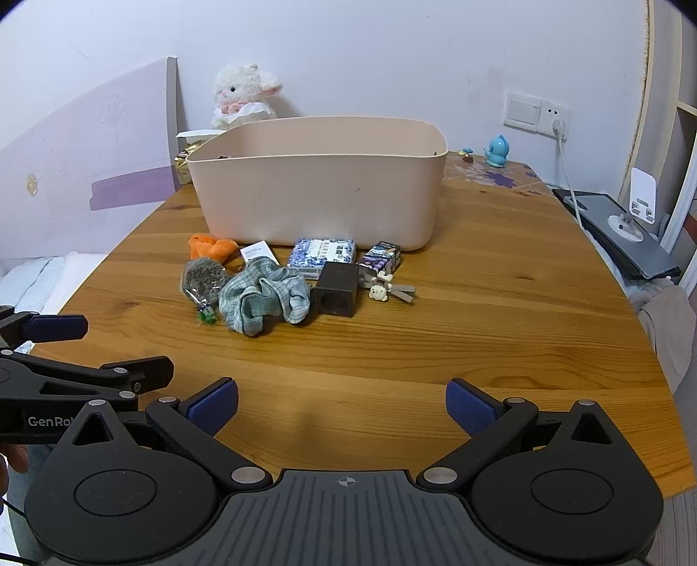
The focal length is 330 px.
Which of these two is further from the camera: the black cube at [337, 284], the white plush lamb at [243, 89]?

Depth comparison of the black cube at [337, 284] and the white plush lamb at [243, 89]: the farther is the white plush lamb.

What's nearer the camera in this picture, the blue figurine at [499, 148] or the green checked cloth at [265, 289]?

Measured from the camera, the closer of the blue figurine at [499, 148] and the green checked cloth at [265, 289] is the green checked cloth.

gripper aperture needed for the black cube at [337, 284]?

From the image, the width of the black cube at [337, 284] is estimated at 3.6 centimetres.

